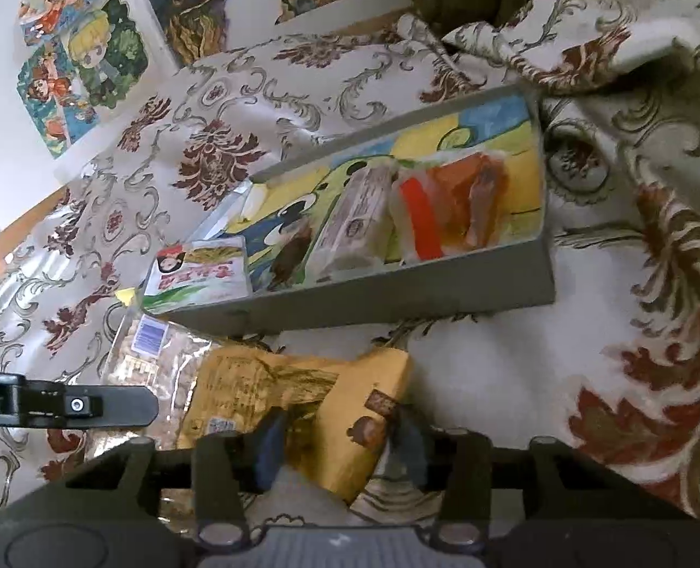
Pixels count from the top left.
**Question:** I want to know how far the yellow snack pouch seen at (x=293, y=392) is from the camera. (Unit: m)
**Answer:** 0.152 m

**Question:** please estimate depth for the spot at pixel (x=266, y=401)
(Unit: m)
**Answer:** 0.152 m

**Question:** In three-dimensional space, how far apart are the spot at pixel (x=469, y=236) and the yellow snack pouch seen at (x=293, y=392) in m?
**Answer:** 0.116 m

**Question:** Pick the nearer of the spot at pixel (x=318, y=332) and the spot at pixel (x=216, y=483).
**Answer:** the spot at pixel (x=216, y=483)

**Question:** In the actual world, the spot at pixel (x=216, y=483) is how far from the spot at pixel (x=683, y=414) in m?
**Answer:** 0.140 m

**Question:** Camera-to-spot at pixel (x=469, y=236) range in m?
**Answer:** 0.199 m

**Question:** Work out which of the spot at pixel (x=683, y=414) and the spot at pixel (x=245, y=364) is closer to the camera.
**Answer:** the spot at pixel (x=683, y=414)

